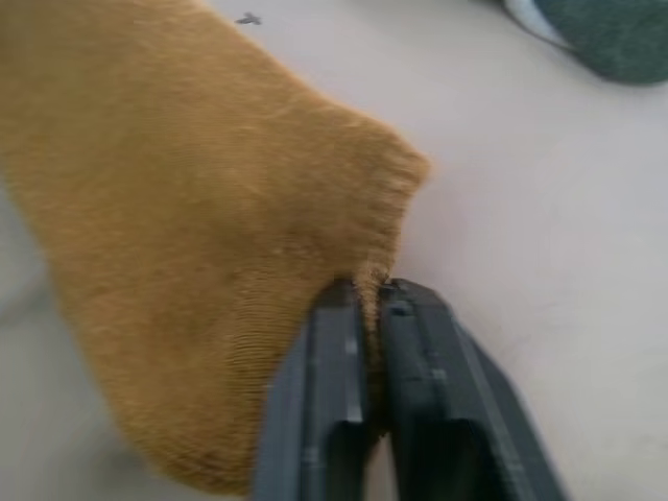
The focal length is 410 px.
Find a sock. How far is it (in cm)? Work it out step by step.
Position in the image: (195, 192)
Edge pixels: (72, 326), (257, 48)
Size in pixels = √((257 - 72)² + (326 - 48)²) = 334 px
Real size ≈ 8.8 cm
Distance = focal length · real size / size in pixels = 410 · 8.8 / 334 = 10.8 cm
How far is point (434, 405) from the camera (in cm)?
5.9
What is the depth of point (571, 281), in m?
0.122
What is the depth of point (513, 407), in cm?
6.2
